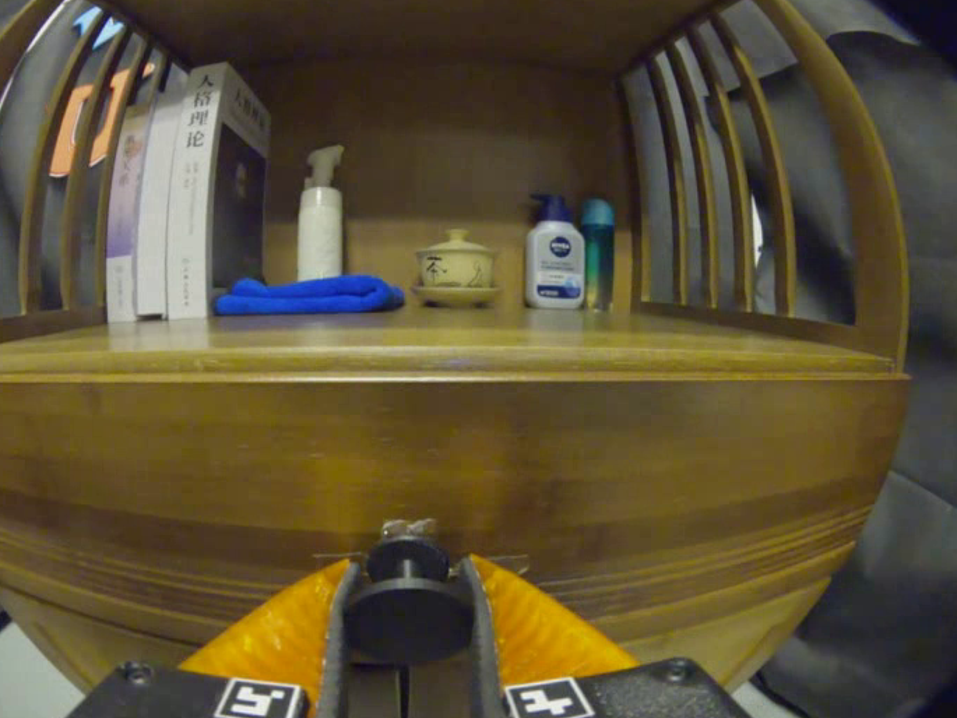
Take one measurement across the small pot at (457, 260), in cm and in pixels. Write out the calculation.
Physical span ≈ 6.9 cm
Edges: (418, 258), (493, 258)
Span in the image = 493 − 418 = 75 px
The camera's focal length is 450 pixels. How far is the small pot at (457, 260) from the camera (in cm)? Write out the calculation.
Distance = focal length × physical span ÷ span in the image = 450 × 6.9 ÷ 75 = 41.4 cm
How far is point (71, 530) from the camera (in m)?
0.14
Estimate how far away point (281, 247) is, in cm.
45.3
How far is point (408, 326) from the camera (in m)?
0.23
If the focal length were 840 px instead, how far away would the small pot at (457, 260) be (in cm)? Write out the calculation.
Distance = focal length × physical span ÷ span in the image = 840 × 6.9 ÷ 75 = 77.3 cm
